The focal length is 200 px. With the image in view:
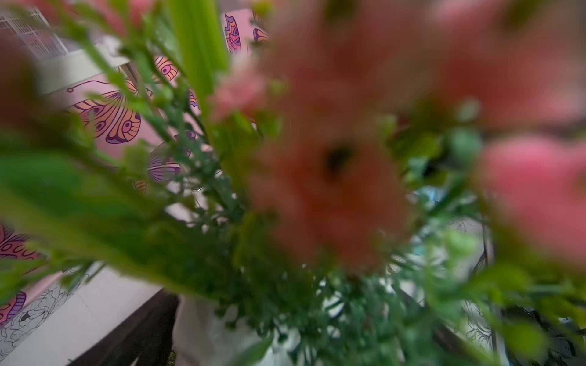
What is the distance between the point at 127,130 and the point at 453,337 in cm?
65.4

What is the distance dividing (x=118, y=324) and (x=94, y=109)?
1.365ft

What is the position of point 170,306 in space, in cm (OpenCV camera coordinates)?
(-4.6, 4.9, 8.4)

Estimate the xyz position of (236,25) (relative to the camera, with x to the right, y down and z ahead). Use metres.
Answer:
(-0.127, -0.397, 0.565)

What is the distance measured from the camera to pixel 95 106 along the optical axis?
0.452 meters

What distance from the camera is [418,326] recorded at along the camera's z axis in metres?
0.077

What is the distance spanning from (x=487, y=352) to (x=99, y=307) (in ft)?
1.728

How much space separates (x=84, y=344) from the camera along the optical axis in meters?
0.273

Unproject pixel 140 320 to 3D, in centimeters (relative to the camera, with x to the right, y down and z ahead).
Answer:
(-5.0, 4.7, 7.2)

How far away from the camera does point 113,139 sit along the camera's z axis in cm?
49.6

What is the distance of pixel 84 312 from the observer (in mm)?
303

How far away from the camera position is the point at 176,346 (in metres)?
0.078

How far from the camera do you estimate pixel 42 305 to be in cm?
40.0

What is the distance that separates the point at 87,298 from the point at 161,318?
37.1 cm

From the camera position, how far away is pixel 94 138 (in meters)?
0.465

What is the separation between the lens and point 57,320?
300 mm
